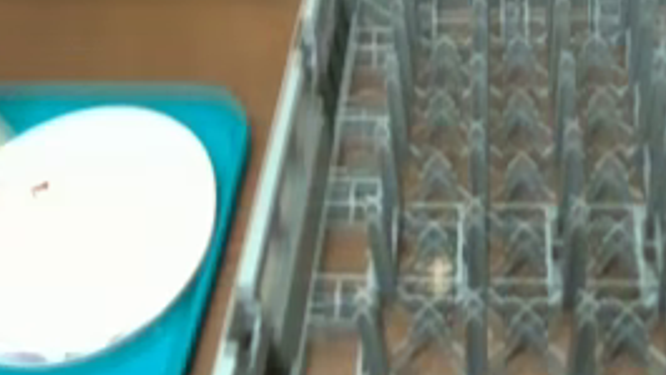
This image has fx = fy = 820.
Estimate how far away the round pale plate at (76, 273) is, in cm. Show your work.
True size ≈ 19.0 cm
Opposite edges: (20, 364), (147, 110)
Size in the image = √((147 − 20)² + (364 − 110)²) = 284 px
Depth = focal length × true size / size in the image = 820 × 19.0 / 284 = 54.9 cm
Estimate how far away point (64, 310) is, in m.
0.491
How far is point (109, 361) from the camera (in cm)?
47.8
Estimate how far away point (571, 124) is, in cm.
52.5
